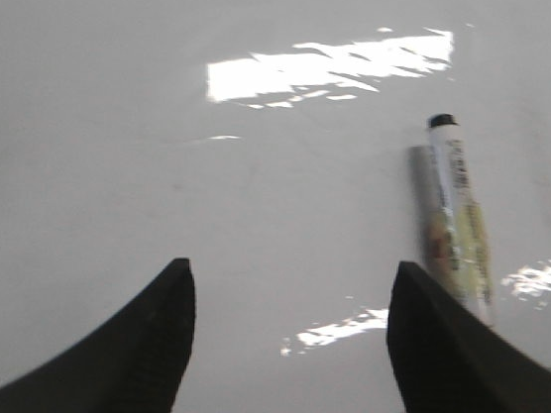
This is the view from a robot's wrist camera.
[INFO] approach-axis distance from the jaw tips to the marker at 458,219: 0.130 m
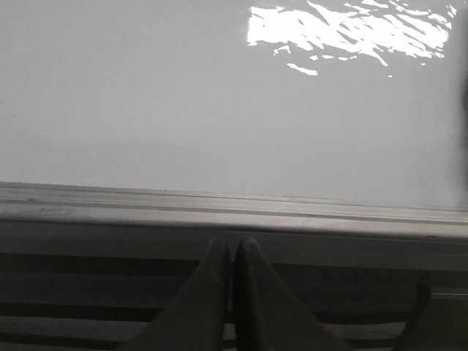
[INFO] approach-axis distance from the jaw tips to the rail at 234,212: 0.082 m
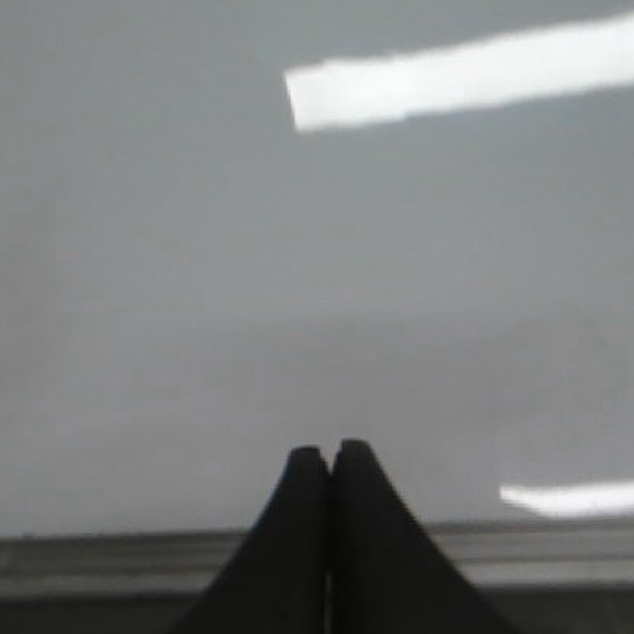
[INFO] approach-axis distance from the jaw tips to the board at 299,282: 0.124 m
